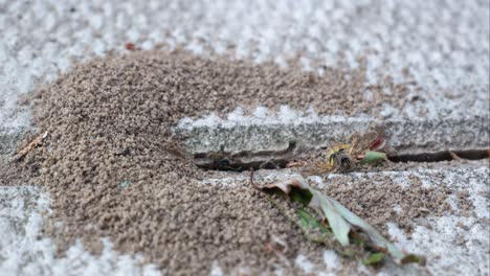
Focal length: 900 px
* **the wasp tip-to-tip length:** 0.6 in
* **viewer distance to the plant debris at (334, 219):** 7.0 in
* **camera depth of the wasp:** 8.1 in
